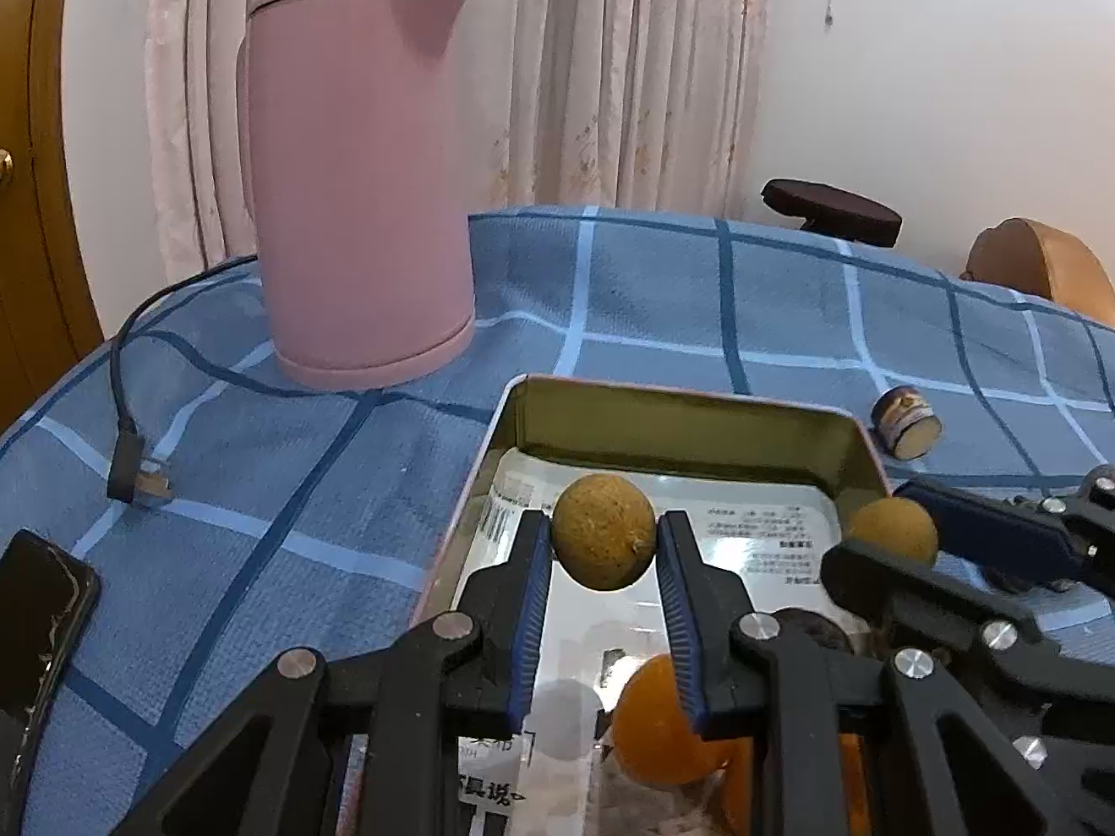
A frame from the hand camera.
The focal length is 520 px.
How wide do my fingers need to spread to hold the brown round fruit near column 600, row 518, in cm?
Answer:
2 centimeters
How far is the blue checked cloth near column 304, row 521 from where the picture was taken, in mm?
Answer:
188 millimeters
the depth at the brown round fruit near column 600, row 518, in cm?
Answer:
11 centimeters
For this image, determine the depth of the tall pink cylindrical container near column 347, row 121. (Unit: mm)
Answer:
200 millimeters
